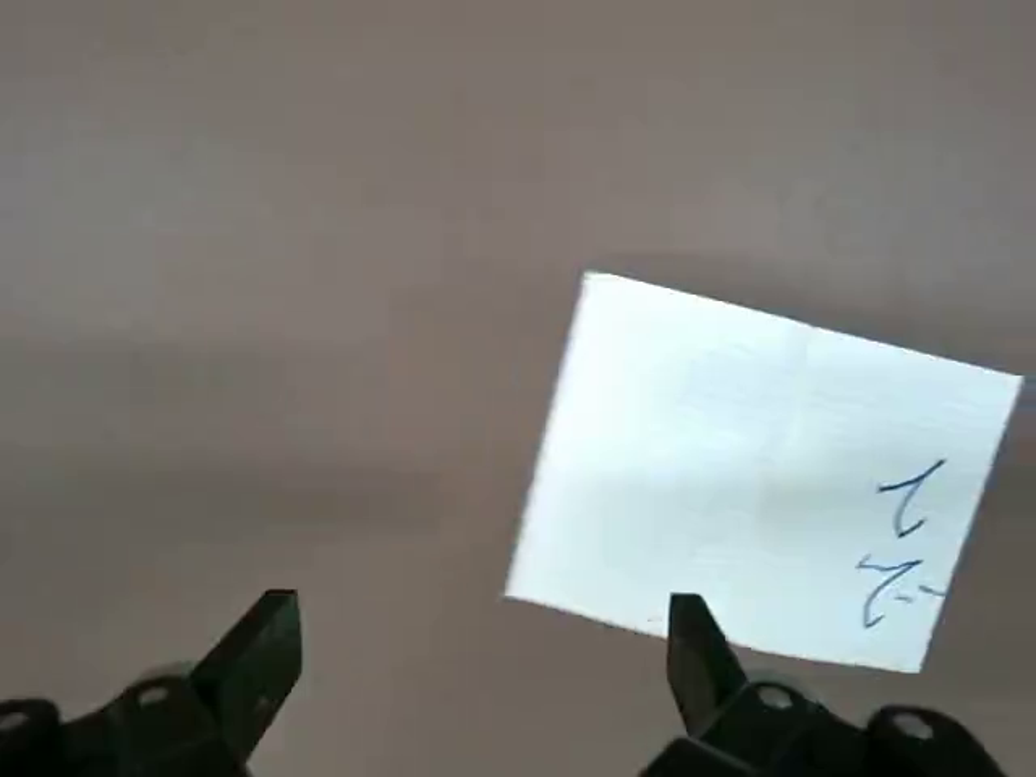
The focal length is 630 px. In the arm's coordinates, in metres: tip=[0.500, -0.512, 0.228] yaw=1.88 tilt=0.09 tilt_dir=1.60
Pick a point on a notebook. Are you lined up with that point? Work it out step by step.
Notebook: pixel (763, 460)
Going straight down, the gripper lands at: (482, 425)
Error right in the image ≈ 0.171 m
Error up in the image ≈ -0.023 m
Image right, in the arm's axes = (cos(yaw), sin(yaw)) = (cos(1.88), sin(1.88)) = (-0.304, 0.953)
Image up, in the arm's axes = (-sin(yaw), cos(yaw)) = (-0.953, -0.304)
Move = error right × image right + error up × image up = 0.171 × (-0.304, 0.953) + (-0.023) × (-0.953, -0.304) = (-0.030, 0.170) m
Goal = tip + move = (0.500, -0.512) + (-0.030, 0.170) = (0.470, -0.342) m
Length of the move = √((-0.030)² + 0.170²) = 0.173 m
Lined up (within 0.02 m)? 0.173 ≥ 0.02, so no
